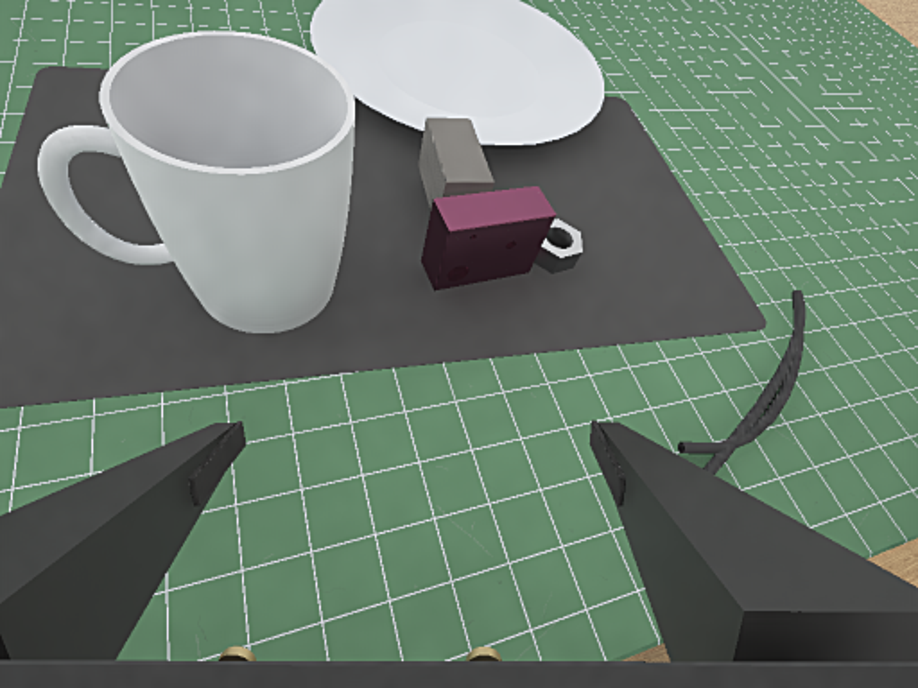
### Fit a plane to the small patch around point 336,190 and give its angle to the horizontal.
roughly 88°

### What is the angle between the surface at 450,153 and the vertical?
roughly 90°

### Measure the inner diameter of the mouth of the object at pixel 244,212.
roughly 89 mm

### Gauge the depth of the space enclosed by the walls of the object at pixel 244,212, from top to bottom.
roughly 114 mm

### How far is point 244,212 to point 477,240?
roughly 137 mm

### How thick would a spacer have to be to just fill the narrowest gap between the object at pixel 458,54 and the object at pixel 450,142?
roughly 6 mm

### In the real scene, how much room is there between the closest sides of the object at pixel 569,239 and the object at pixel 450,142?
roughly 36 mm

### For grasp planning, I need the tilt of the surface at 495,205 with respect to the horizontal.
roughly 0°

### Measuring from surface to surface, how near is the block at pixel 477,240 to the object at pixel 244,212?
roughly 50 mm

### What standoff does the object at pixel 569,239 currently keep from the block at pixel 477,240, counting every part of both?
roughly 5 mm

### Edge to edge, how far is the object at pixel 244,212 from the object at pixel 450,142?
roughly 72 mm

